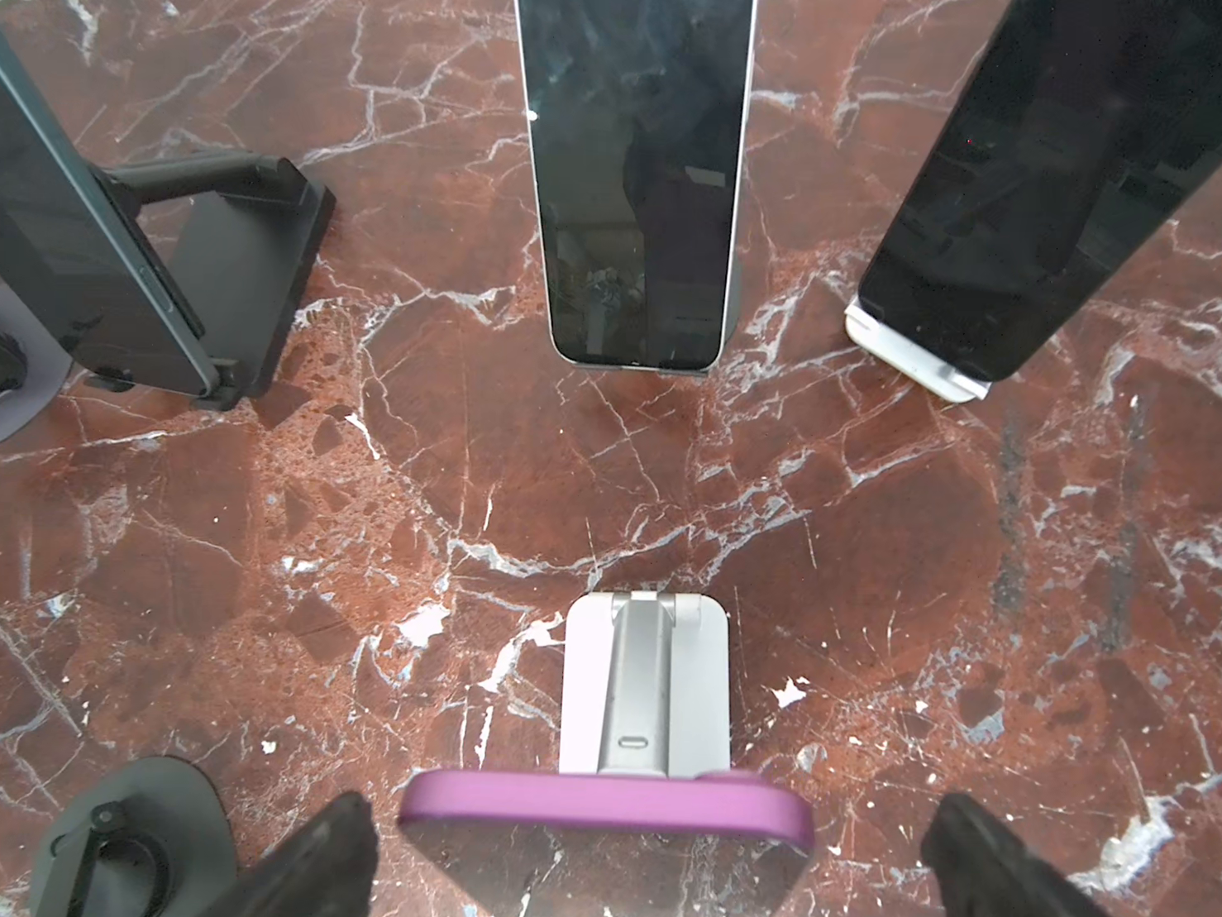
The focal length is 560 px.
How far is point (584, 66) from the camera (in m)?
0.17
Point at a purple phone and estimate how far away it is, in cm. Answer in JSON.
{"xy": [618, 870], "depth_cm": 10.7}
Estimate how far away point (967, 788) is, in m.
0.21
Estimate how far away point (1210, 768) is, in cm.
21.1
